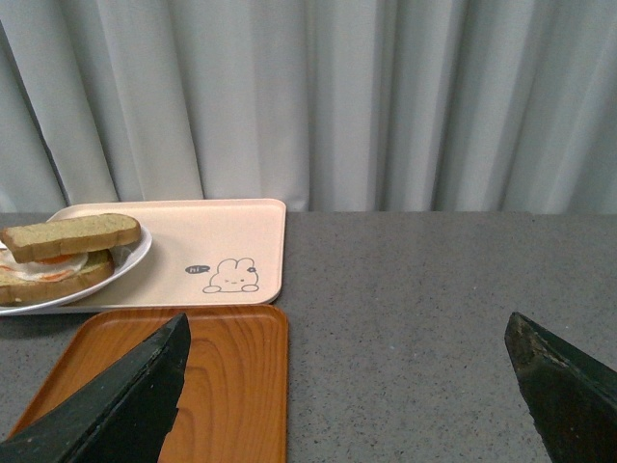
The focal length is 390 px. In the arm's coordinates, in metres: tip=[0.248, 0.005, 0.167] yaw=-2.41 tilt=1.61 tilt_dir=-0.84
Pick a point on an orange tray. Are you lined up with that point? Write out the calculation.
Orange tray: pixel (202, 386)
Going straight down, the gripper lands: below the picture
Gap right in the picture ~ -0.112 m
Gap up in the picture ~ 0.167 m
Picture right, in the arm's axes = (cos(yaw), sin(yaw)) = (cos(-2.41), sin(-2.41)) = (-0.744, -0.668)
Picture up, in the arm's axes = (-sin(yaw), cos(yaw)) = (0.668, -0.744)
Move = gap right * picture right + gap up * picture up = -0.112 * (-0.744, -0.668) + 0.167 * (0.668, -0.744) = (0.195, -0.049) m
Target = tip + move = (0.248, 0.005) + (0.195, -0.049) = (0.443, -0.044) m
Distance to move = sqrt(0.195**2 + (-0.049)**2) = 0.201 m
Lined up (within 0.02 m)? 0.201 >= 0.02, so no
